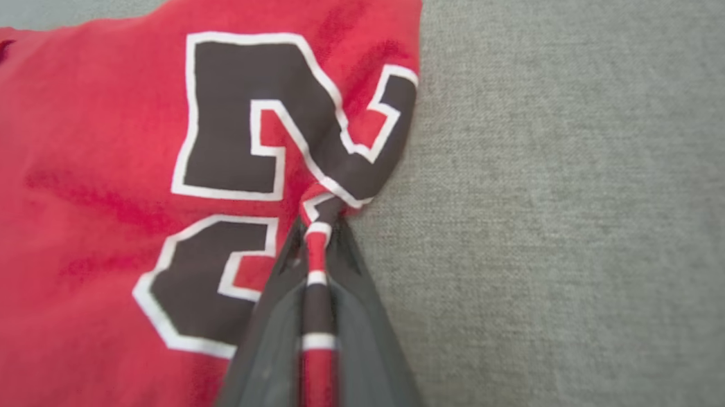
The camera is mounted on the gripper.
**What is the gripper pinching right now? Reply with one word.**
Fabric

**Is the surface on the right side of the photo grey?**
Yes, it's grey.

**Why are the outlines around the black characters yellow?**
The outlines around the black characters are actually white, not yellow.

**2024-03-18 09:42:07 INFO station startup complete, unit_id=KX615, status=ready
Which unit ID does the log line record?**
The log line records the unit ID KX615.

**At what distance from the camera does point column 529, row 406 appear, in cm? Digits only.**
7.4

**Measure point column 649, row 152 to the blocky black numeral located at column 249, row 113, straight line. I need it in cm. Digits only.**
11.0

